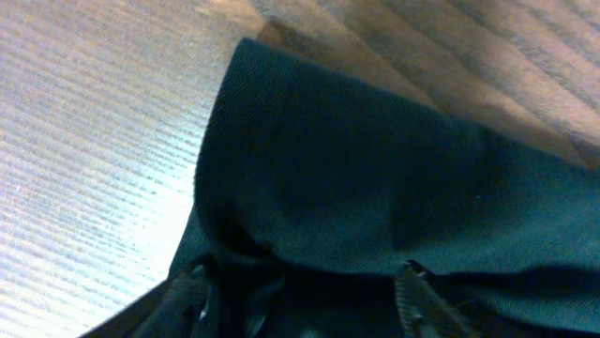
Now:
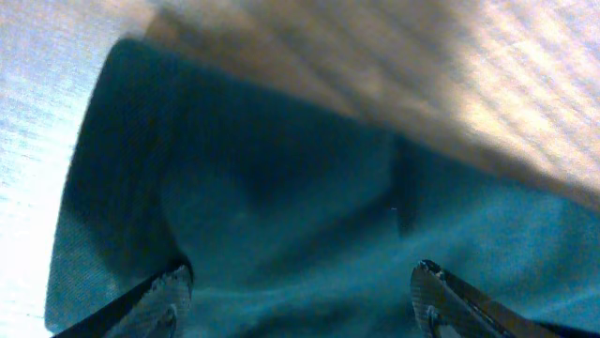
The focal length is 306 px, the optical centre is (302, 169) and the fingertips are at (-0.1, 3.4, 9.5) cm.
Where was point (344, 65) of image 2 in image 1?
[424, 62]
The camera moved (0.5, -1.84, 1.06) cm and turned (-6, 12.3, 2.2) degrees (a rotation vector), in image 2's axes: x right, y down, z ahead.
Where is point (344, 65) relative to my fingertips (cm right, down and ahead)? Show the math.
In image 1: (424, 62)
Lens distortion: small
Without the rotation = (424, 62) rotated by (6, -12.3, -2.2) degrees = (352, 29)
Disparity in y = 29 - 65 = -36 px
Pixels from centre = 29 - 169 = -140 px
Depth = (focal length * move down - pixels from centre * move ahead) / disparity = (306 * (-1.84) - (-140) * 1.06) / (-36) = (-563.04 - (-148.4)) / (-36) = -414.64 / (-36) = 11.5 cm
Right of the camera = (x - centre x) * depth / focal length = (344 - 302) * 11.5 / 306 = 1.6 cm
Down from the camera = (y - centre y) * depth / focal length = (65 - 169) * 11.5 / 306 = -3.9 cm
Offset = (right, down, depth) - fingertips = (1.6, -3.9, 11.5) - (-0.1, 3.4, 9.5) = (1.7, -7.3, 2.0) cm
Between the fingers? no
